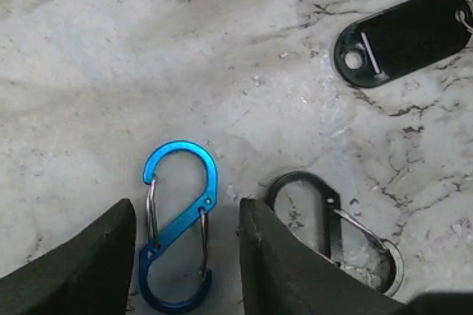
To open up space between the gripper and the black key tag at pixel (420, 32), which way should the gripper move sideways?
left
Which side of the image would the black key tag at pixel (420, 32) move toward on its way to the blue clip at pixel (157, 244), the left or the right?
left
Using the black key tag at pixel (420, 32) as the anchor, which vertical direction in the image is the blue clip at pixel (157, 244)? Answer up or down.
down
